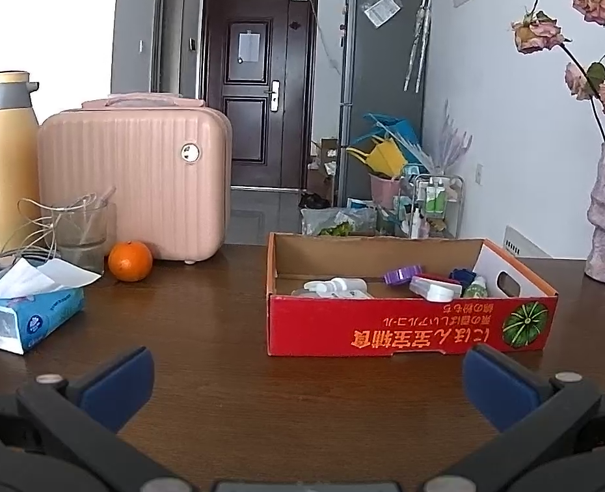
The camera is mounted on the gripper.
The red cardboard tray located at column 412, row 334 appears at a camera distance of 50.2 centimeters.
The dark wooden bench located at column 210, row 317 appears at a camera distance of 58.3 centimeters.
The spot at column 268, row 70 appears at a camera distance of 478.2 centimeters.
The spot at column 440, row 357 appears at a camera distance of 51.0 centimeters.
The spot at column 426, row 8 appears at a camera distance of 295.1 centimeters.
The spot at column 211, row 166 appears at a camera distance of 69.6 centimeters.
